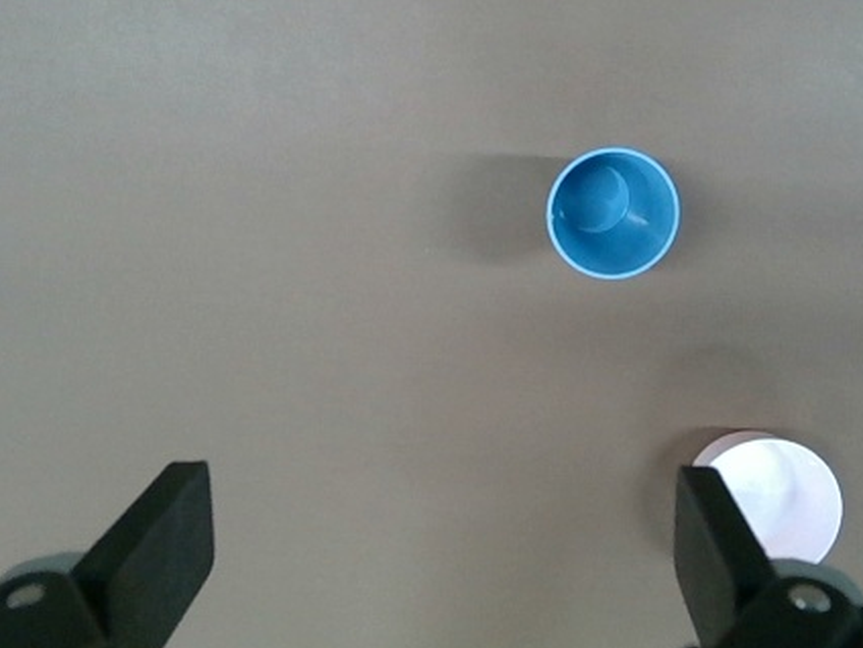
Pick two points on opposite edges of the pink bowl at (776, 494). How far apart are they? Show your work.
Real size ≈ 12.2 cm
Opposite edges: (735, 432), (830, 549)
Size in pixels = √((830 − 735)² + (549 − 432)²) = 151 px
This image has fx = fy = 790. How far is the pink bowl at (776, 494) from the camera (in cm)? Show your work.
Distance = focal length × real size / size in pixels = 790 × 12.2 / 151 = 63.8 cm
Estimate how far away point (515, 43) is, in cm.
58.8
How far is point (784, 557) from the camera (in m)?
0.628
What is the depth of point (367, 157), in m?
0.596
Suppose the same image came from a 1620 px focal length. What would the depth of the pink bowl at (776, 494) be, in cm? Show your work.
Distance = focal length × real size / size in pixels = 1620 × 12.2 / 151 = 130.9 cm
